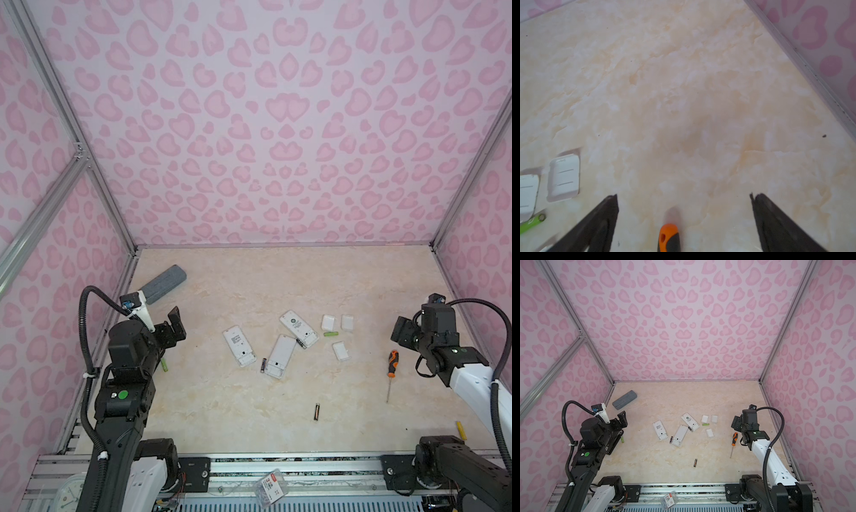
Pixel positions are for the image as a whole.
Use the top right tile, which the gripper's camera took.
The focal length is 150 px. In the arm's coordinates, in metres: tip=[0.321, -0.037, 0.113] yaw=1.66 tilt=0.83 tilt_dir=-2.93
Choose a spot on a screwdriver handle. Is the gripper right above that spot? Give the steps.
Screwdriver handle: at (668, 238)
Spot straight below the gripper: (692, 190)
Gap right in the image ≈ -0.024 m
Gap up in the image ≈ -0.042 m
Image right, in the arm's axes = (cos(yaw), sin(yaw)) = (cos(1.66), sin(1.66)) = (-0.089, 0.996)
Image up, in the arm's axes = (-sin(yaw), cos(yaw)) = (-0.996, -0.089)
Move = gap right × image right + gap up × image up = -0.024 × (-0.089, 0.996) + (-0.042) × (-0.996, -0.089) = (0.044, -0.020) m
Target = tip + move = (0.321, -0.037) + (0.044, -0.020) = (0.365, -0.057) m
Length of the move = √(0.044² + (-0.020)²) = 0.048 m
Lined up (within 0.02 m)? 0.048 ≥ 0.02, so no
